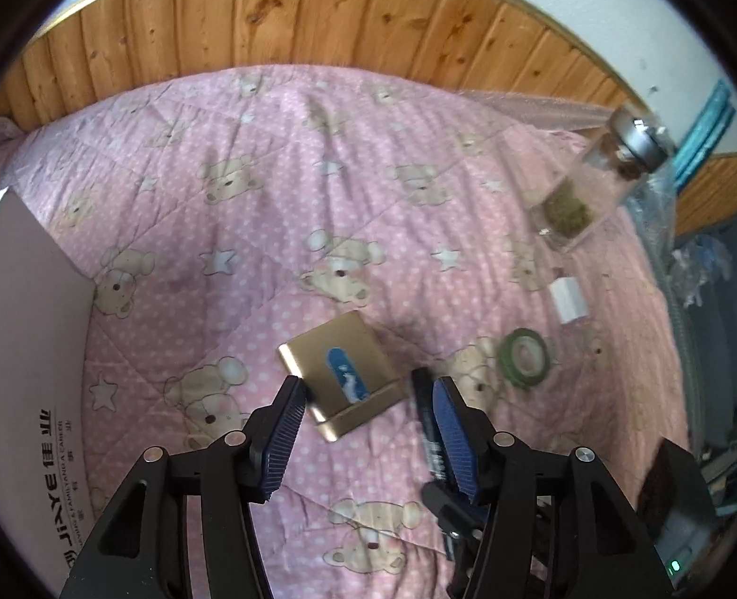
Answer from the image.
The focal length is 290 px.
The point at (137,262) is at a depth of 17.0 cm.
The point at (556,299) lies at a distance from the point at (368,338) of about 20.9 cm.
Depth-wise, of the point at (556,299) and the point at (256,510), the nearer is the point at (256,510).
Seen from the camera, of the point at (533,346) and the point at (318,520) the further one is the point at (533,346).
The camera depth at the point at (368,338) is 14.5 cm.
Looking through the camera, the point at (426,459) is about 16.4 cm away.
